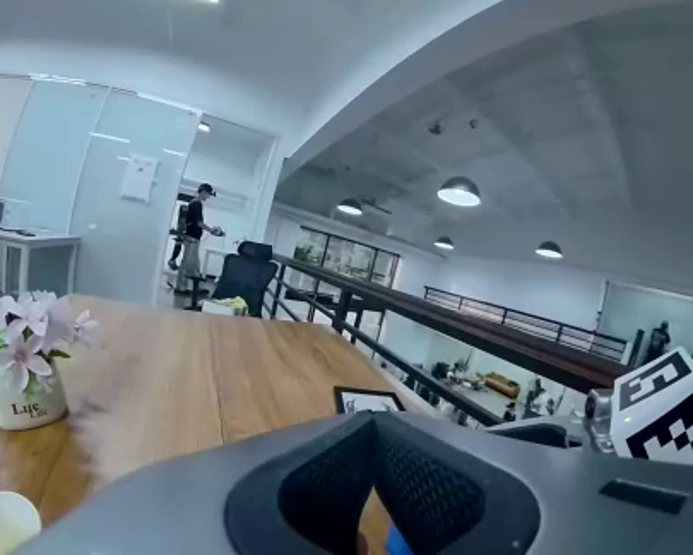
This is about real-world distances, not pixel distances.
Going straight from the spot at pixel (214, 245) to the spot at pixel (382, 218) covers 360 cm.
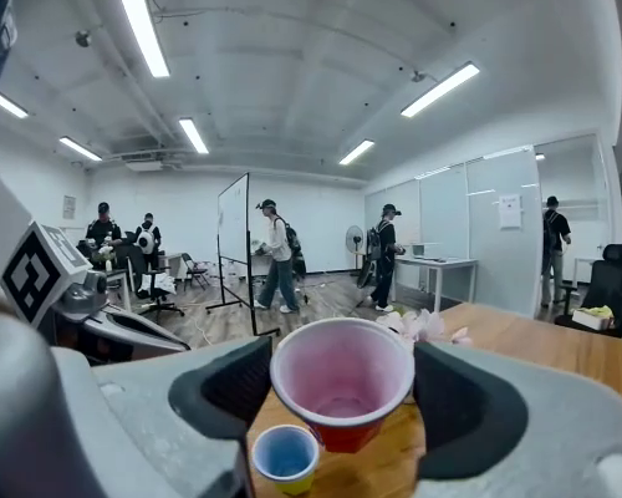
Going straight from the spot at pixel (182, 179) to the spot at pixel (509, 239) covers 674 cm.
